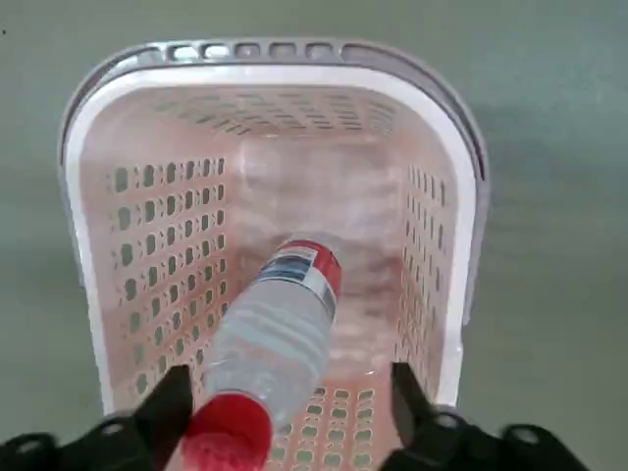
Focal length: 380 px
The spot at pixel (x=340, y=394) vs the spot at pixel (x=503, y=122): is the first one nearer the camera? Return a boolean.
False

The spot at pixel (x=210, y=426) vs the spot at pixel (x=597, y=277): is the first one nearer the camera? Return a boolean.
True

The spot at pixel (x=454, y=17) vs the spot at pixel (x=116, y=362): is the first one nearer the camera? Return a boolean.
False

Estimate the real-world distance between the spot at pixel (x=236, y=129) and the spot at pixel (x=454, y=17).
18.4 cm.

